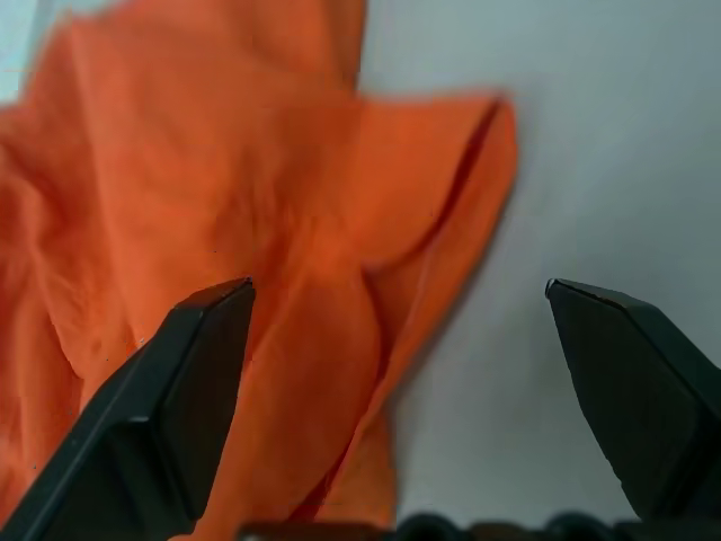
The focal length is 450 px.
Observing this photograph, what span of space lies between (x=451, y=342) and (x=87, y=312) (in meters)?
0.137

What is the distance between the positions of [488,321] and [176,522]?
0.088m

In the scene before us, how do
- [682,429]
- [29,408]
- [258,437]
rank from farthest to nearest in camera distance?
[29,408]
[258,437]
[682,429]

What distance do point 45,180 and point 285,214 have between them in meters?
0.121

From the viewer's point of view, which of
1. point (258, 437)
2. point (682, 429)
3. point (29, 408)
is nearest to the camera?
point (682, 429)

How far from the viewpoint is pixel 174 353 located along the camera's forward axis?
0.067 meters

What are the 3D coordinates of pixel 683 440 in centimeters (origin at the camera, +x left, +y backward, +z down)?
(-4.6, -6.3, 2.4)

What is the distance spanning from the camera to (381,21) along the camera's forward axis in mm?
167

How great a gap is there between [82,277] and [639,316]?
0.186 meters

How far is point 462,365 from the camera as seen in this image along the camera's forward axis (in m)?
0.125

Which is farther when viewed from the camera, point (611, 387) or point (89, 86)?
point (89, 86)

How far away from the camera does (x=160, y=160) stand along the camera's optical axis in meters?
0.143

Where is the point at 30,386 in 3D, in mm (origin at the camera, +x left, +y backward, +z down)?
(128, -172, 44)

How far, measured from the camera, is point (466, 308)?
127 millimetres

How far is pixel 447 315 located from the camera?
12.8cm

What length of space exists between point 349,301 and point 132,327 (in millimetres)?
72

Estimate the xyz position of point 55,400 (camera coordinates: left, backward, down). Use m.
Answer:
(0.118, -0.171, 0.050)

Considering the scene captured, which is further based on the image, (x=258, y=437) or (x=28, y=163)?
(x=28, y=163)

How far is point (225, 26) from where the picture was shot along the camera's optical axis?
0.154m

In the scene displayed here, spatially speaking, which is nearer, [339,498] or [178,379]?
[178,379]

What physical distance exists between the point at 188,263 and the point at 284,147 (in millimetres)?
47

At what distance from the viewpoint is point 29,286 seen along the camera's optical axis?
0.604 ft

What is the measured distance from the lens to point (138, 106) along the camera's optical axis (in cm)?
14.8
